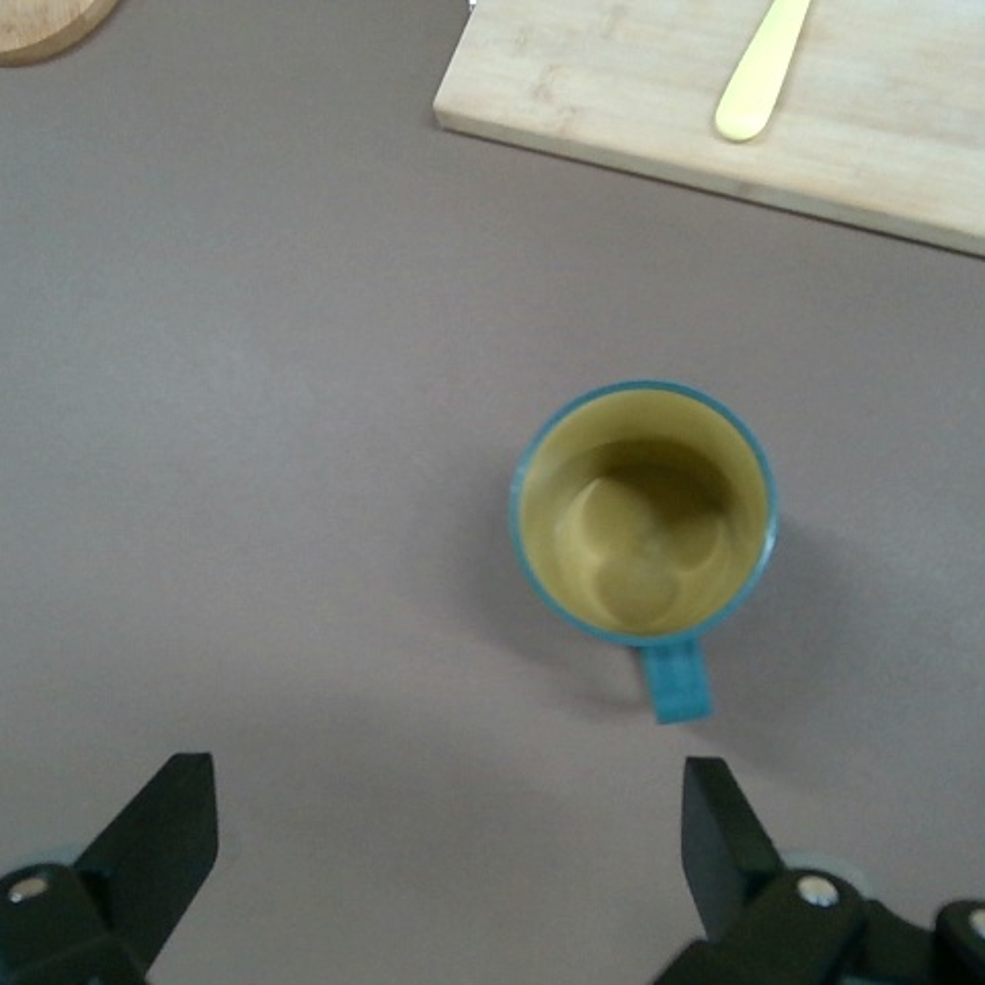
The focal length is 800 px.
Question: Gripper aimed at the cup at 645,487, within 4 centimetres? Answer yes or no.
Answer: No.

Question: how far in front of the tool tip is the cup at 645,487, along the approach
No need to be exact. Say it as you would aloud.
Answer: Eighteen centimetres.

